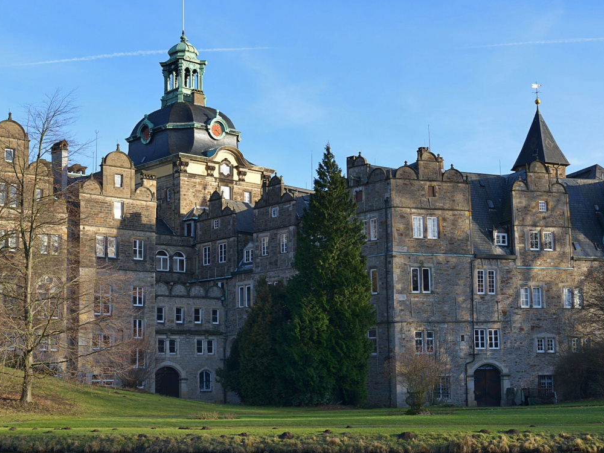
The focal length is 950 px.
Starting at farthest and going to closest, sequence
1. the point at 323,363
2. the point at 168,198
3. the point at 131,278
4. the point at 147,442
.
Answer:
the point at 168,198, the point at 131,278, the point at 323,363, the point at 147,442

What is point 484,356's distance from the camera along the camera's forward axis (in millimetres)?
55389

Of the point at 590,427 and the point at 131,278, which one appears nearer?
the point at 590,427

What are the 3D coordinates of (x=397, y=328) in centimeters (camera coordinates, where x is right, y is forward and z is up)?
(539, 5367, -574)

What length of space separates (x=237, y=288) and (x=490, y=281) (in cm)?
1701

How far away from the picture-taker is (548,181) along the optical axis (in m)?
59.9

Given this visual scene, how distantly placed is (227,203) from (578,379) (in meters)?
26.9

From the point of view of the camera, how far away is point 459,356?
5479 centimetres

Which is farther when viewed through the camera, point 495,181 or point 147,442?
point 495,181

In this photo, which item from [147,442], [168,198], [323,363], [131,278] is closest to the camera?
[147,442]

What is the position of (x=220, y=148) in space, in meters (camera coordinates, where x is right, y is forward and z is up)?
(-6.82, 79.72, 6.55)

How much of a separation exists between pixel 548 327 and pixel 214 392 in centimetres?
2184

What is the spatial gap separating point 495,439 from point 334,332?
24902mm

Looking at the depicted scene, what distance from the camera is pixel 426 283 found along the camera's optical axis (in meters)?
54.9

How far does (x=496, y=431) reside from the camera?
1123 inches

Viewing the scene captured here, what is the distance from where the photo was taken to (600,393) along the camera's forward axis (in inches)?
2076

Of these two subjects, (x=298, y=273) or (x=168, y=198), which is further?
(x=168, y=198)

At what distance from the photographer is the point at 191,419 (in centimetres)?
3665

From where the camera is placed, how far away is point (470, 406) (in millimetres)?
52952

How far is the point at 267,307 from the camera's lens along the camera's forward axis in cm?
5504

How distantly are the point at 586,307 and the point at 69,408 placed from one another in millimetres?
31978

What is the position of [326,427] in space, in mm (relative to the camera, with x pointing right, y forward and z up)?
(806, 31097, -6608)

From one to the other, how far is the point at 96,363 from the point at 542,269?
91.7ft
